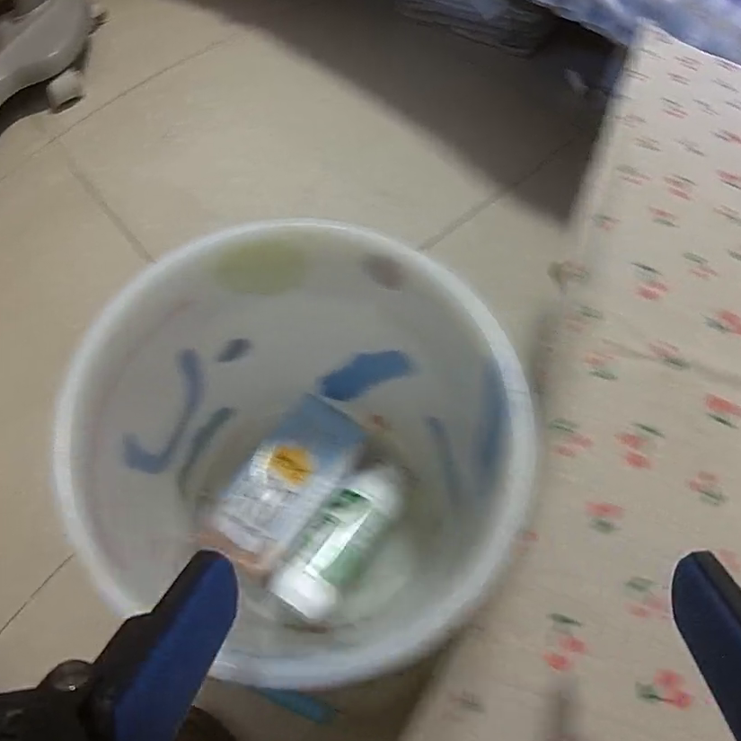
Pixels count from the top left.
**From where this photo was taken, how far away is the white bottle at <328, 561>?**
314 millimeters

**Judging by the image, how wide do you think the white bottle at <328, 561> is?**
39 millimeters

